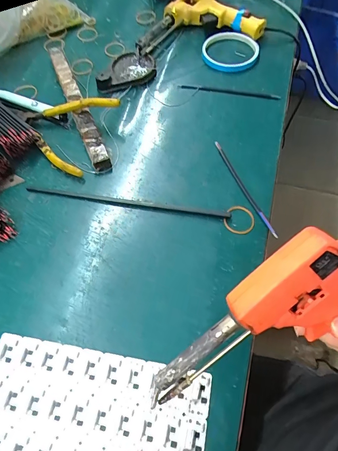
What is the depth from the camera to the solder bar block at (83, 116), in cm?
44.1
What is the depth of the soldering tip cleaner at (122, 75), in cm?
47.2
